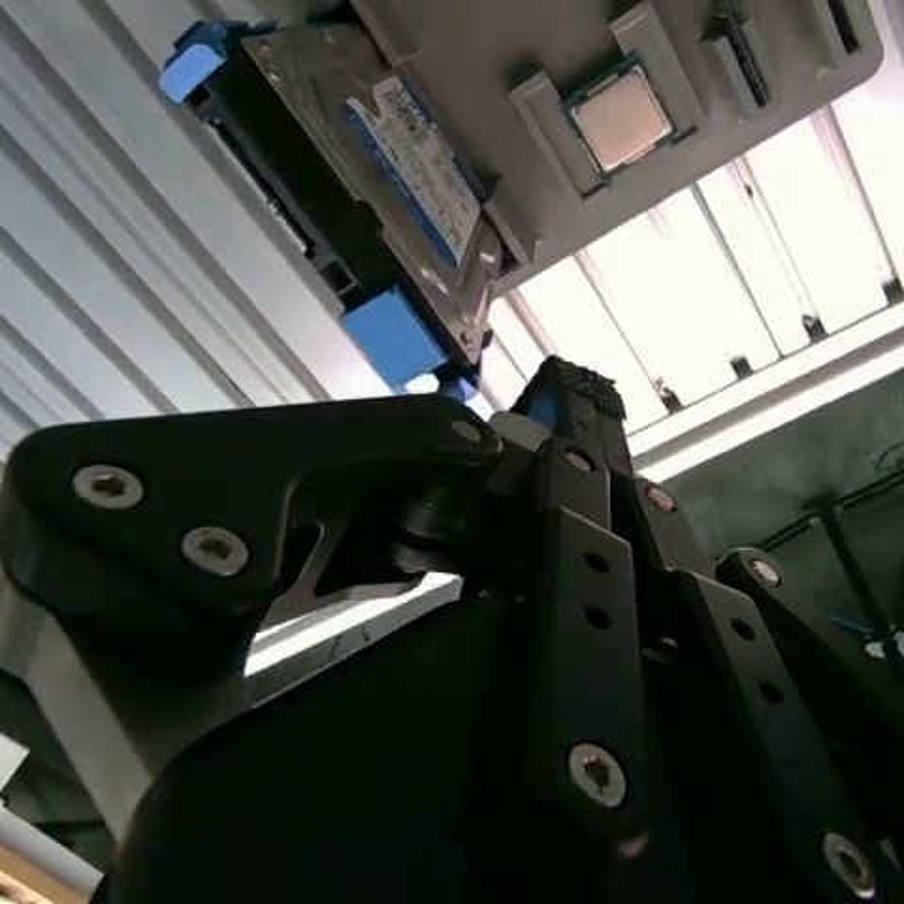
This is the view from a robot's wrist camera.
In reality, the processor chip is 34 millimetres wide.
